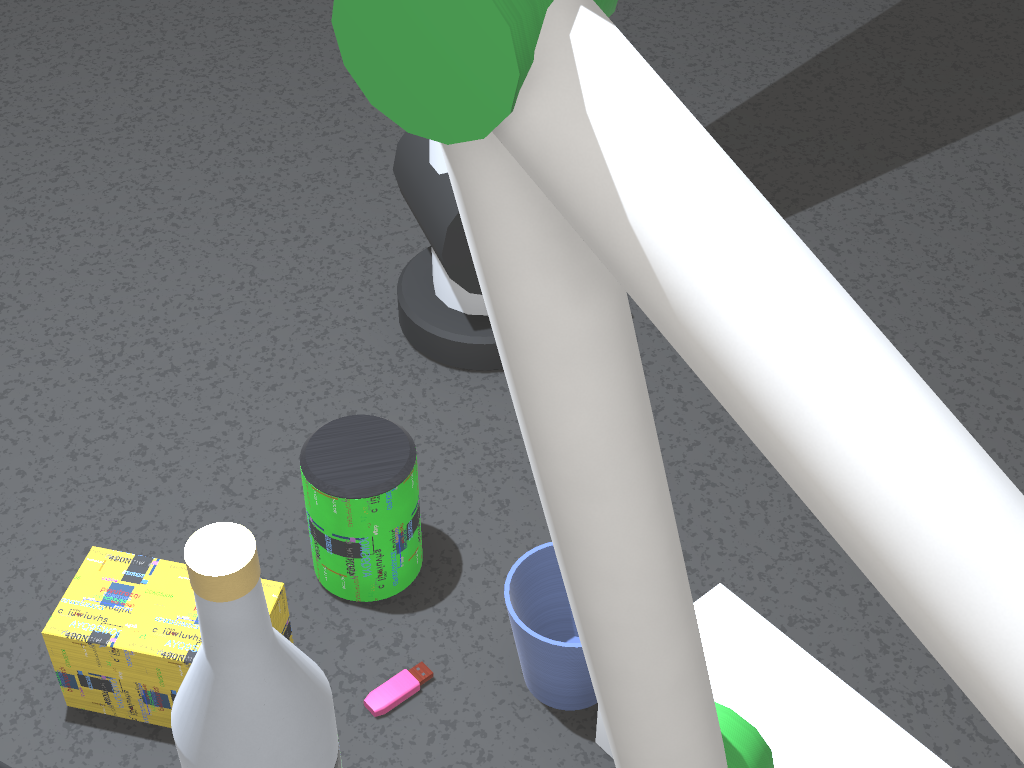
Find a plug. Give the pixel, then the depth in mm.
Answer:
(397,689), 911 mm

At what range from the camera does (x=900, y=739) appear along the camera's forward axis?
81.0cm

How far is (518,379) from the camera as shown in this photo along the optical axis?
0.501 metres

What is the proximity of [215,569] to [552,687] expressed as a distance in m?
0.340

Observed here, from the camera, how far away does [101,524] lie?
1022mm

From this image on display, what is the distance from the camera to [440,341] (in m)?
1.126

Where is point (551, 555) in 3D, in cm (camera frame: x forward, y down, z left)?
(90.7, 10.7, -2.5)

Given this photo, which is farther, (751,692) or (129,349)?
(129,349)

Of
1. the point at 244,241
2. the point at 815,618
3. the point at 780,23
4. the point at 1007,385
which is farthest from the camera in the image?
the point at 780,23

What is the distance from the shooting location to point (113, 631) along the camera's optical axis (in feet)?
2.820

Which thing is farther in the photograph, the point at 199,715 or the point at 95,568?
the point at 95,568

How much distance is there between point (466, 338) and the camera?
44.02 inches

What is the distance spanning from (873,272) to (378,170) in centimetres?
45.4

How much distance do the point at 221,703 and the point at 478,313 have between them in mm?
534

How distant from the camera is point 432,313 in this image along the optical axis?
113.7 centimetres

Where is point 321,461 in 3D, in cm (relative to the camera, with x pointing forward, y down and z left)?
(91.5, 4.9, 12.0)

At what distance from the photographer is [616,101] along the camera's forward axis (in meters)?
0.408

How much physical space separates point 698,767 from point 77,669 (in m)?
0.432
